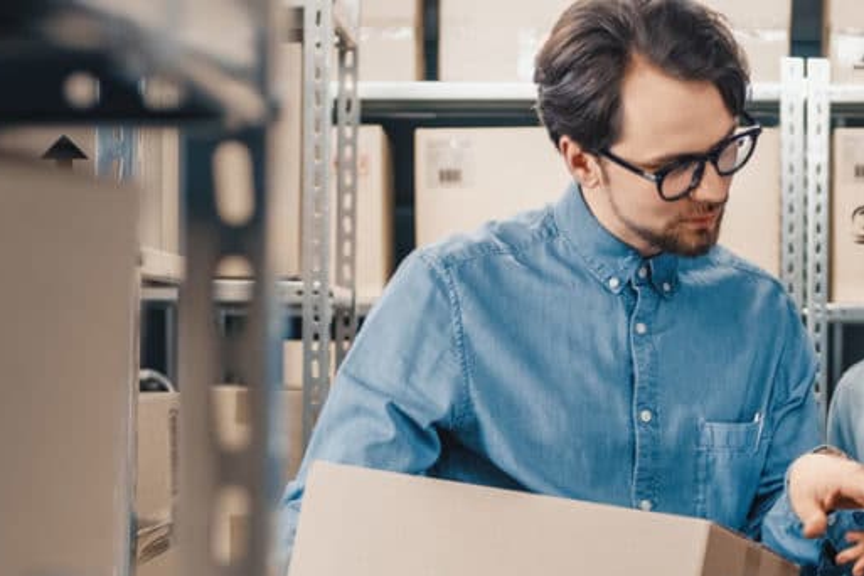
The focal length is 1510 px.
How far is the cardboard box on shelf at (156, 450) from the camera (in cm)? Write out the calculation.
Endpoints: (156, 392), (154, 523)
Real span ~ 19.2 cm
Span in the image = sqrt((156 - 154)**2 + (523 - 392)**2) = 131 px
Distance = focal length * real span / span in the image = 1510 * 19.2 / 131 = 221.3 cm
